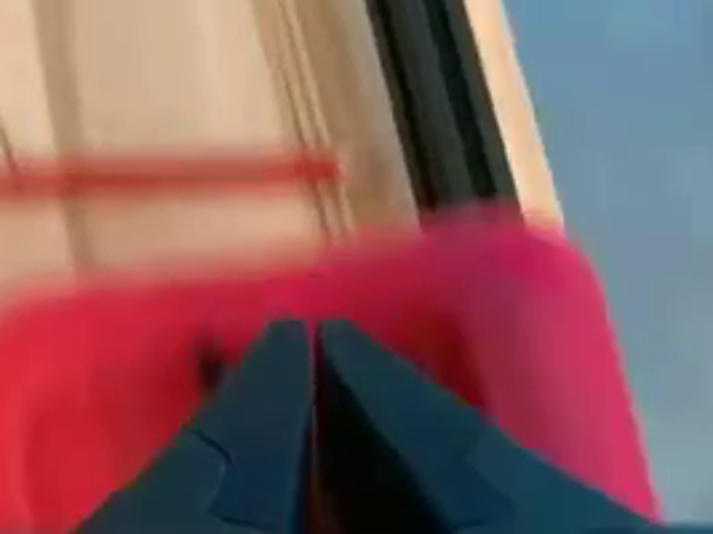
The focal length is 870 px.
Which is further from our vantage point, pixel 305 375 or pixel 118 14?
pixel 118 14

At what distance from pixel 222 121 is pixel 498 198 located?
0.07 m

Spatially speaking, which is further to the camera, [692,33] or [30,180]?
[692,33]

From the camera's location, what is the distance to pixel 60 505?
146 mm

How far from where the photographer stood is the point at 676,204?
129.4 centimetres

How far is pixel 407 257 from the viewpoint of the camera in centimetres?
16.6

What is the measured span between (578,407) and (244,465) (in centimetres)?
11.7

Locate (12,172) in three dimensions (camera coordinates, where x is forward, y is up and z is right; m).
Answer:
(0.205, 0.023, -0.086)

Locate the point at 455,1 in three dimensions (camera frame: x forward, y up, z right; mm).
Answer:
(238, 73, 27)

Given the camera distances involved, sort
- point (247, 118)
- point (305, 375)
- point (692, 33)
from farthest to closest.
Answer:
1. point (692, 33)
2. point (247, 118)
3. point (305, 375)

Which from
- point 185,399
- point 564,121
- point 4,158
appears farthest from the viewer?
point 564,121

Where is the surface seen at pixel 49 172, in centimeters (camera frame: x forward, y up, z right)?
(20.8, 2.4, -7.7)

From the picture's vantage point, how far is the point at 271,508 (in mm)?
62

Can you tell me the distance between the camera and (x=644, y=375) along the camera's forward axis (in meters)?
1.22

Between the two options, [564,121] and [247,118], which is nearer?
[247,118]

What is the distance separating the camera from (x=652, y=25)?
4.400 ft

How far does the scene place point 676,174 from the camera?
1.30 meters

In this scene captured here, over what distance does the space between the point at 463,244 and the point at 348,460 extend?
88 millimetres

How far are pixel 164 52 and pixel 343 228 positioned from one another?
0.07m

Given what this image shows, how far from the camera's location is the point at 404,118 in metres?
0.24

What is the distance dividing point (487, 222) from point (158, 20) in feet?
0.36

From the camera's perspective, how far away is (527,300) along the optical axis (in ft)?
0.56

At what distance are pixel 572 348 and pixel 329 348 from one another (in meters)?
0.09
